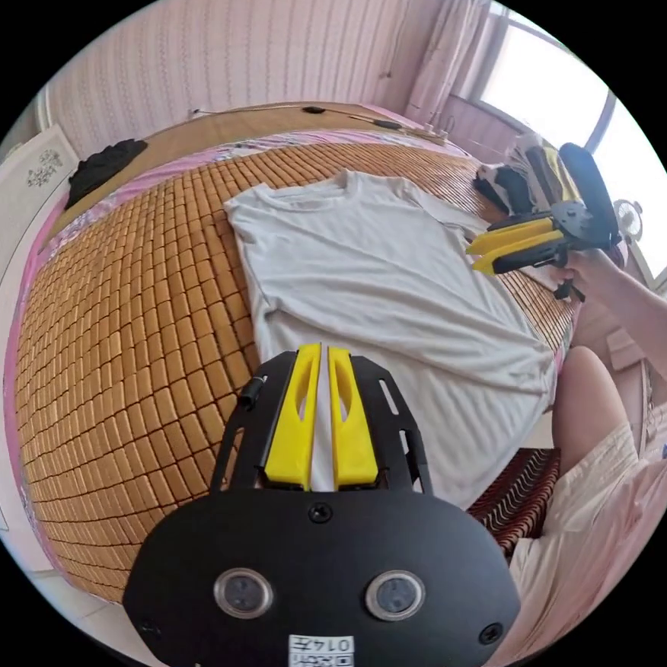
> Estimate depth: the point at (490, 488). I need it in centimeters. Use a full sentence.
The point at (490, 488) sits 21.7 centimeters from the camera.
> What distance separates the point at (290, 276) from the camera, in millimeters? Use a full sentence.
The z-distance from the camera to the point at (290, 276) is 301 millimeters.
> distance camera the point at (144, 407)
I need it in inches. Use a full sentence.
The point at (144, 407) lies at roughly 7.9 inches from the camera.
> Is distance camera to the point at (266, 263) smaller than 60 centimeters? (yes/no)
yes
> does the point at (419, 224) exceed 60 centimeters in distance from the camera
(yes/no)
no
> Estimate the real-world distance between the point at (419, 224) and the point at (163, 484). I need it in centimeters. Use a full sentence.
Measured in 3D, the distance from the point at (419, 224) to the point at (163, 484) is 62.4 centimeters.
